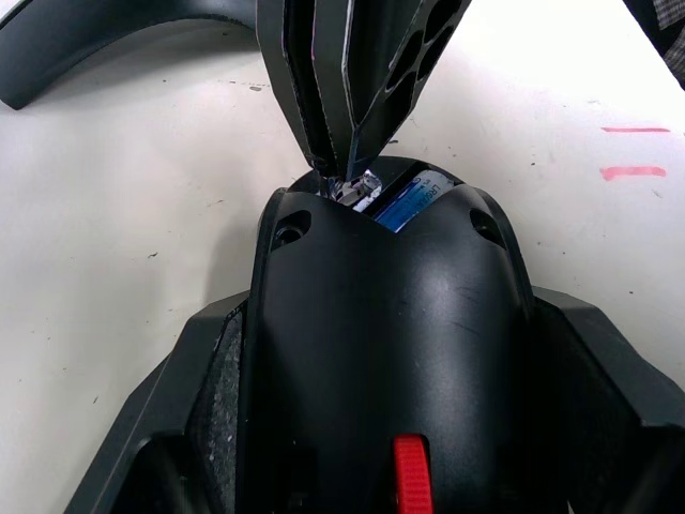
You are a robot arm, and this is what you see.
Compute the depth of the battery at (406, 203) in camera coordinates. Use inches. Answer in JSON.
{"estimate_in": 3.8}

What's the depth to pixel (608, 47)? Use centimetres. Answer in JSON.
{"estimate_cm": 17.7}

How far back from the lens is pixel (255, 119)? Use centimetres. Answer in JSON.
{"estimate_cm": 14.8}

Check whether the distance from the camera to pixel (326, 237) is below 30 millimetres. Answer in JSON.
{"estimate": false}

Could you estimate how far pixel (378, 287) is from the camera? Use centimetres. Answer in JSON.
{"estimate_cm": 7.9}

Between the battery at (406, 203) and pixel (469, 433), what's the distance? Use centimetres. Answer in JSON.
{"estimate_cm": 5.0}

